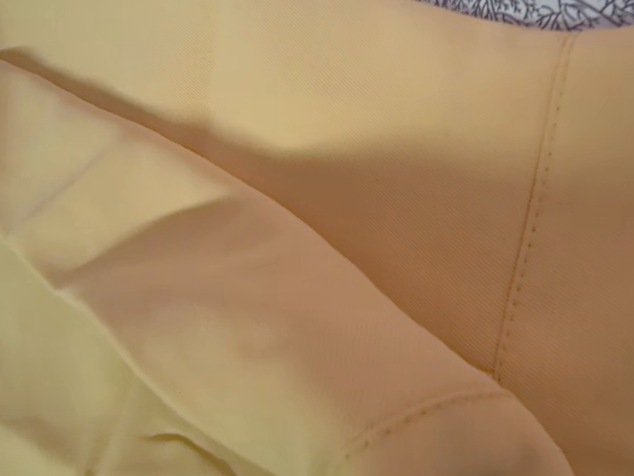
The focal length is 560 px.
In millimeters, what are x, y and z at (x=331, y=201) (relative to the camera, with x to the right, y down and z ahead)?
(5, -10, 161)

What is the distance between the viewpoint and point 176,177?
0.579 feet

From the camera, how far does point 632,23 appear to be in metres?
0.125

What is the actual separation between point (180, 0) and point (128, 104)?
0.039 metres

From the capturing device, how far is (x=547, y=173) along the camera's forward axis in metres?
0.129

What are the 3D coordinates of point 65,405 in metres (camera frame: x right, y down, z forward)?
(-0.086, 0.055, 0.212)

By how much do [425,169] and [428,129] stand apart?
1.0cm

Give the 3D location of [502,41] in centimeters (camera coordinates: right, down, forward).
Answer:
(4.9, -4.8, 14.1)

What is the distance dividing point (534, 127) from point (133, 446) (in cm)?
15.3

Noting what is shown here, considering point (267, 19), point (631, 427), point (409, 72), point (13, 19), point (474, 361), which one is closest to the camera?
point (631, 427)

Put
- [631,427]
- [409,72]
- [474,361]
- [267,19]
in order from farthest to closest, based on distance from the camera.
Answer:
[267,19]
[409,72]
[474,361]
[631,427]

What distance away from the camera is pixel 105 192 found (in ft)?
0.627

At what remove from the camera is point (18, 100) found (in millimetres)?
235

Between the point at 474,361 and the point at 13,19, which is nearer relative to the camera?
the point at 474,361

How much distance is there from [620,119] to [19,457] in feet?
0.738

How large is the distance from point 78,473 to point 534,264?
0.165 m

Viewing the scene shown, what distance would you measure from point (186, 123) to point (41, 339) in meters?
0.096

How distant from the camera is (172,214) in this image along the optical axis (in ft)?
0.570

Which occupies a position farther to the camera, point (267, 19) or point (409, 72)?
point (267, 19)

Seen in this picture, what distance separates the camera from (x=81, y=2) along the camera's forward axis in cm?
23.8

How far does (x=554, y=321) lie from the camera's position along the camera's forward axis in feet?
0.405

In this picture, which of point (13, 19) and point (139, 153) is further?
point (13, 19)

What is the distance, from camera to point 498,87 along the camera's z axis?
13.9 cm
